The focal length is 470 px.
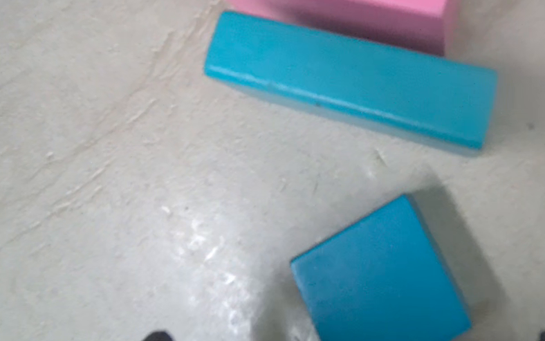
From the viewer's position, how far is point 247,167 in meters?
0.13

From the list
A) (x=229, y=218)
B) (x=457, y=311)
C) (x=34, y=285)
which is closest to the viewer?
(x=457, y=311)

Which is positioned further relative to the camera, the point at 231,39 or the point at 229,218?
the point at 229,218

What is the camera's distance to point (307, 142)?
12.4 cm

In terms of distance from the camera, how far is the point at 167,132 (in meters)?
0.14

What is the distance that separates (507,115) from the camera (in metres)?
0.10

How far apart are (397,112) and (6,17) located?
0.14 m

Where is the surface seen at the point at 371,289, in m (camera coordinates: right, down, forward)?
(0.022, 0.023, 0.102)

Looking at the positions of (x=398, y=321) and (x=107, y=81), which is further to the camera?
(x=107, y=81)

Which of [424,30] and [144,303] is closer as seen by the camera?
[424,30]

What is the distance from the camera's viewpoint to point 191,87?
13.7 cm

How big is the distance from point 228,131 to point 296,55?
0.04 metres

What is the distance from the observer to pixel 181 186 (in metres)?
0.14

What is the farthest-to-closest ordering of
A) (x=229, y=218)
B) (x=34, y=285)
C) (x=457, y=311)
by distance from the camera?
1. (x=34, y=285)
2. (x=229, y=218)
3. (x=457, y=311)

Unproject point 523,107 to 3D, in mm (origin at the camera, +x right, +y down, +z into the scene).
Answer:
(61, -14, 103)

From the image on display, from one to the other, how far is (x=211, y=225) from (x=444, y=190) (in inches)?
2.43

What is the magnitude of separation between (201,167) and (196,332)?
0.04 m

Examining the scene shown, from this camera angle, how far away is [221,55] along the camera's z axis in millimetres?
102

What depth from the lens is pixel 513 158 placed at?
0.10 m

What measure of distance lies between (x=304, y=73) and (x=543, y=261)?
6.7cm

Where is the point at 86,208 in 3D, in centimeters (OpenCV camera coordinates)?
(-5.1, 0.9, 14.7)

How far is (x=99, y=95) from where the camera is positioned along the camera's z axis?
149 mm

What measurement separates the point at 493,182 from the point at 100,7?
4.92 inches
